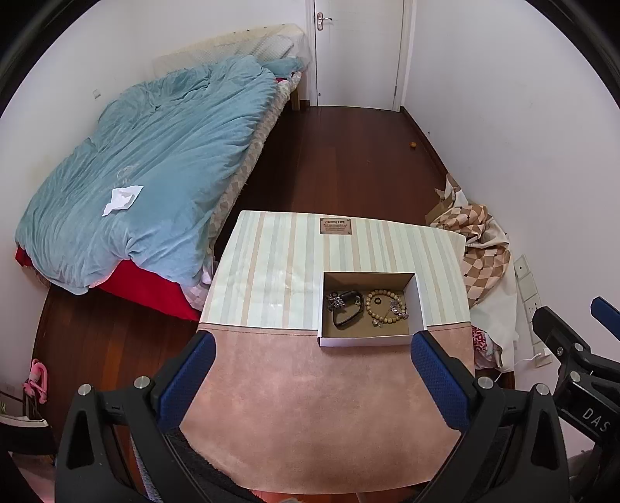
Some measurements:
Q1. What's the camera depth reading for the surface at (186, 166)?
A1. 50.9 cm

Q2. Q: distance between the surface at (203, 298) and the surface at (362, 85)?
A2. 233.2 cm

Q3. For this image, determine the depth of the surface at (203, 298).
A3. 59.3 cm

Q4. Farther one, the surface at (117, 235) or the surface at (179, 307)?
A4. the surface at (179, 307)

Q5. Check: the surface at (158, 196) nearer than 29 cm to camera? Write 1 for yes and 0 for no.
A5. 0

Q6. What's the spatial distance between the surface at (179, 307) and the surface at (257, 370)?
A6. 40.1 cm

